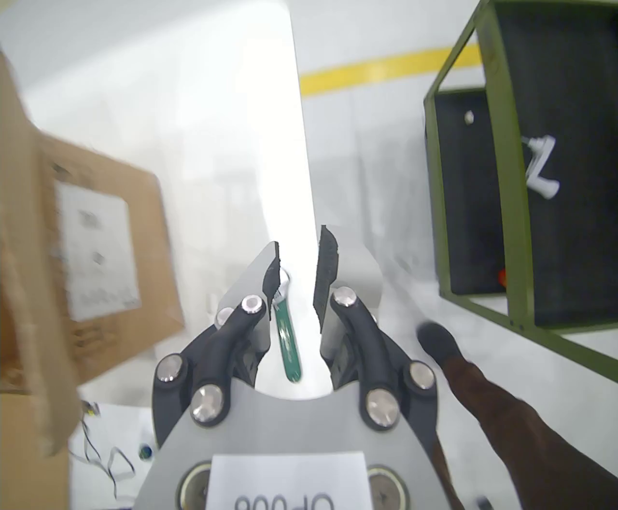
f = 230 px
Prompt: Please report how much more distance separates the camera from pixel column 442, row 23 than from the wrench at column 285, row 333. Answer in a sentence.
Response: Compared with the wrench at column 285, row 333, pixel column 442, row 23 is farther from the lens by 51.4 cm.

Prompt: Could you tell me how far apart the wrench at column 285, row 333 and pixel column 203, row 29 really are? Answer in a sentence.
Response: Between the wrench at column 285, row 333 and pixel column 203, row 29, the distance is 45.3 cm.

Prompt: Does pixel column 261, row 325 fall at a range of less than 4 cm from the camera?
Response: No

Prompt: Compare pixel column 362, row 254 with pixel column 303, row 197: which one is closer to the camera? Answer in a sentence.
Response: Out of pixel column 362, row 254 and pixel column 303, row 197, closest to the camera is pixel column 362, row 254.

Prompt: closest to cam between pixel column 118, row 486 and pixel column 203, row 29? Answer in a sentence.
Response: The nearer to the camera, of pixel column 118, row 486 and pixel column 203, row 29, is pixel column 203, row 29.

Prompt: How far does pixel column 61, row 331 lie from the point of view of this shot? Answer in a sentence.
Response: The camera is separated from pixel column 61, row 331 by 18.0 cm.

